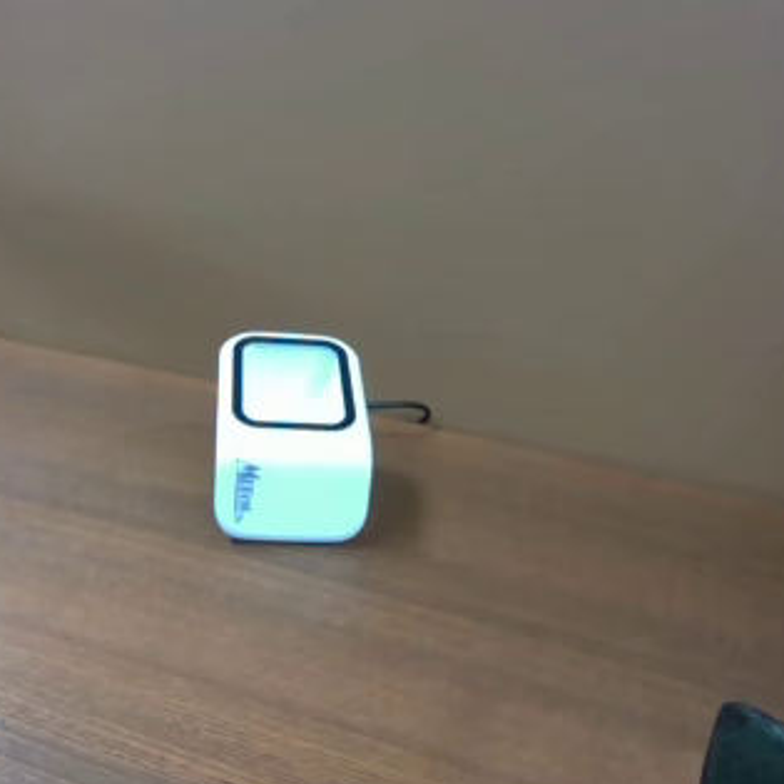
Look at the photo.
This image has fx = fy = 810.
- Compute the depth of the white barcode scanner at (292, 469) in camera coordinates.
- approximately 45.2 centimetres
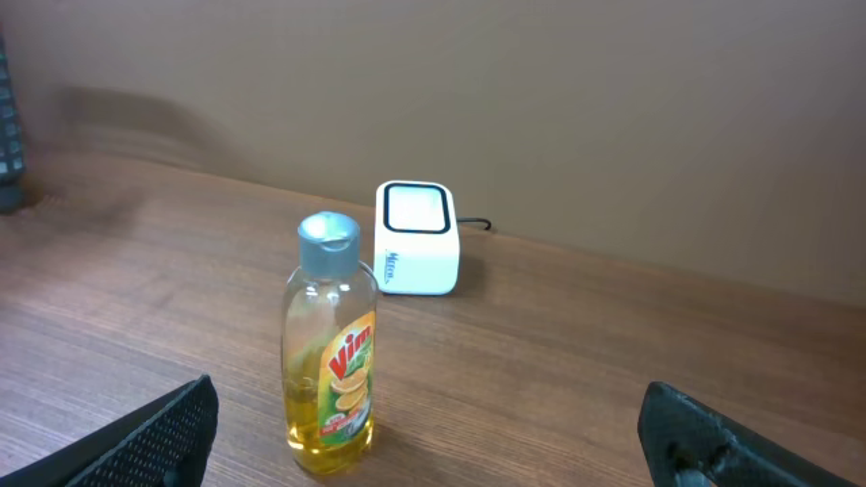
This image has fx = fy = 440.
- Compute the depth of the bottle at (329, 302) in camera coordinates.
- approximately 22.9 centimetres
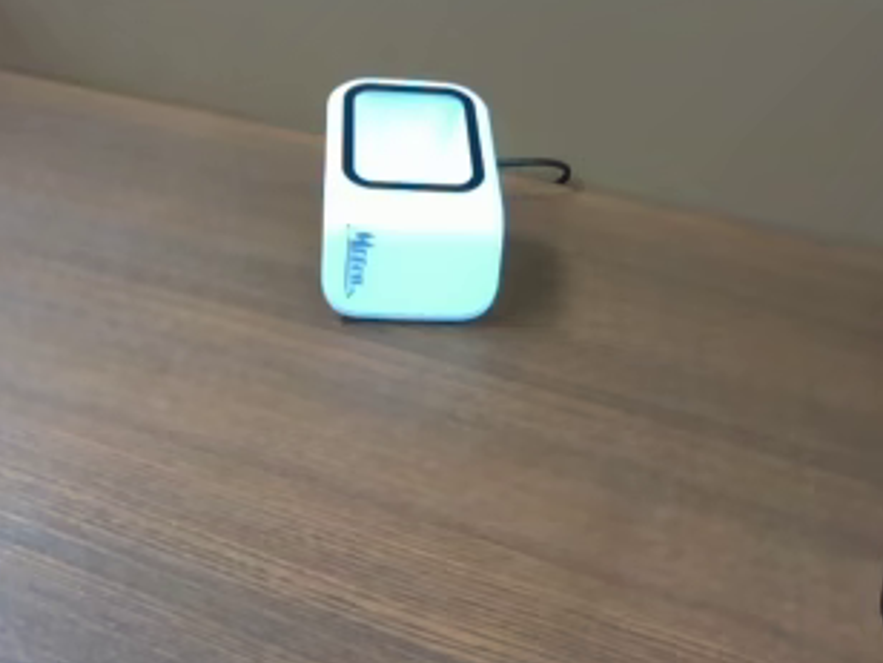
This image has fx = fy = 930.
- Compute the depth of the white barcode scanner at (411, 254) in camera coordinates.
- approximately 45.6 centimetres
